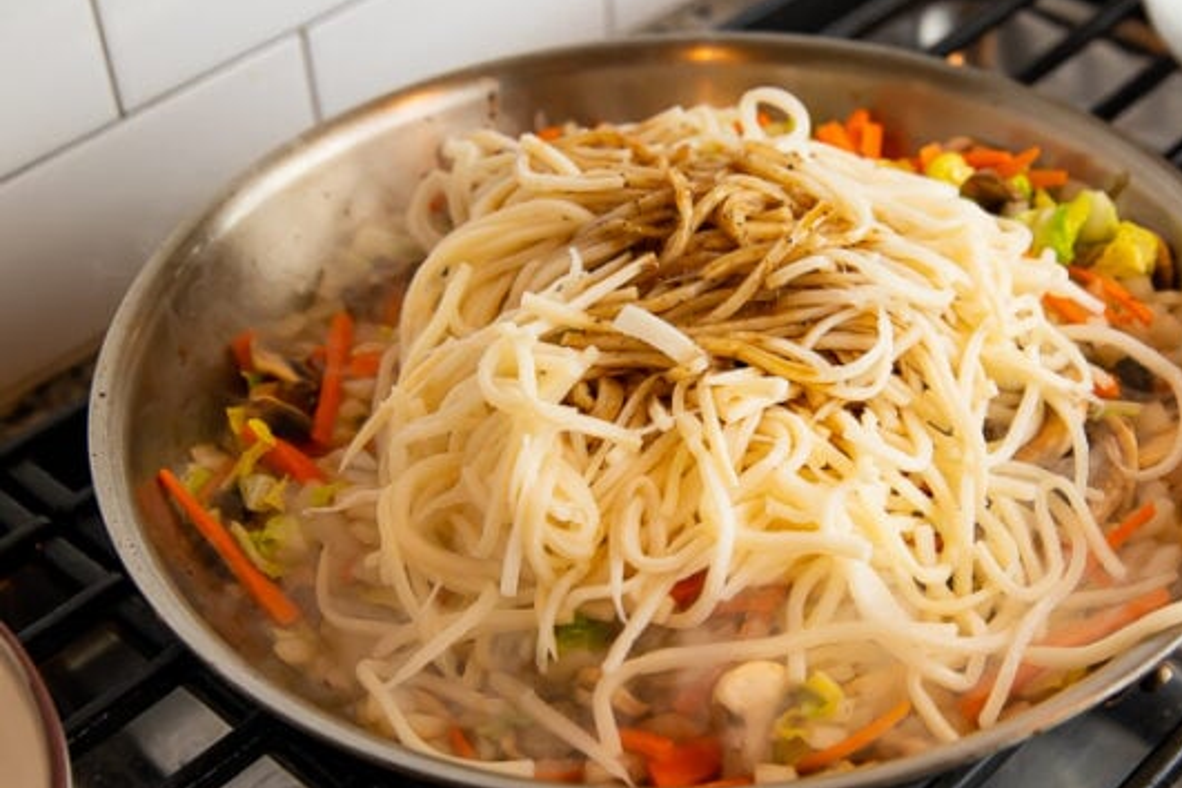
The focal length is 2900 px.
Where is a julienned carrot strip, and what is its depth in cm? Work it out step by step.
Position in the image: (232, 553)
Edges: (159, 470), (294, 624)
Span in the image = √((294 - 159)² + (624 - 470)²) = 205 px
Physical span ≈ 4.9 cm
Distance = focal length · physical span / span in the image = 2900 · 4.9 / 205 = 69.3 cm
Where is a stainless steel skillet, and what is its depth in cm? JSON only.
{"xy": [617, 79], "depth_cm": 82.2}
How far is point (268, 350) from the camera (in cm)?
75.9
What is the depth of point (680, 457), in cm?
68.4
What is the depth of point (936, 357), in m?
0.71
